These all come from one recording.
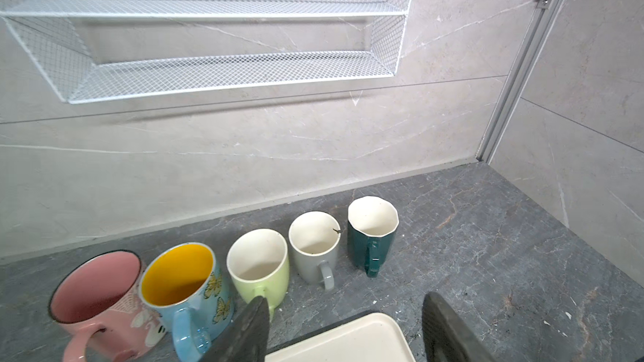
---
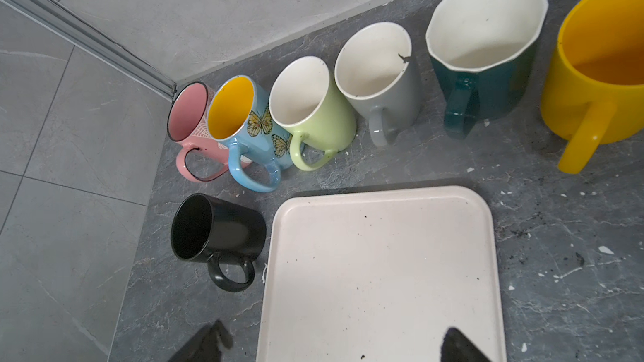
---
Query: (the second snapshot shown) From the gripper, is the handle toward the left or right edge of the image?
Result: right
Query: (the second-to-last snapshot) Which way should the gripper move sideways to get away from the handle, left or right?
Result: right
